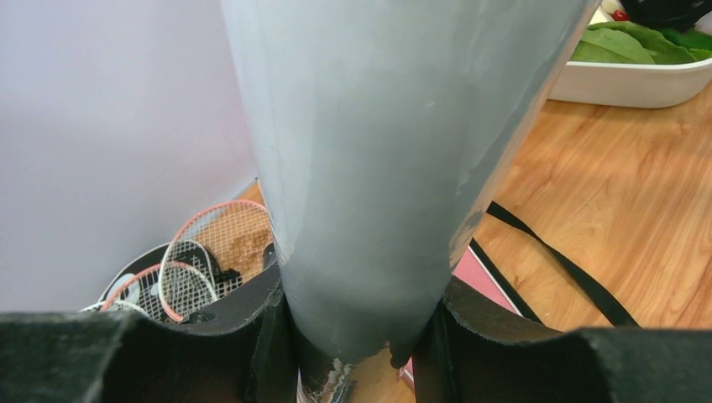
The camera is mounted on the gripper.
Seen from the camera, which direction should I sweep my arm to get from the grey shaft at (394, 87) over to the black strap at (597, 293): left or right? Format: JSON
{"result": "right"}
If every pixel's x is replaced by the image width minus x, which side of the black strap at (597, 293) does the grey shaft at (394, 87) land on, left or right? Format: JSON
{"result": "right"}
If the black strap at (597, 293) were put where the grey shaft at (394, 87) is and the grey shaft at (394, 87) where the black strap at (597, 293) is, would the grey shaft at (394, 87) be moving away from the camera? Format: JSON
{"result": "yes"}
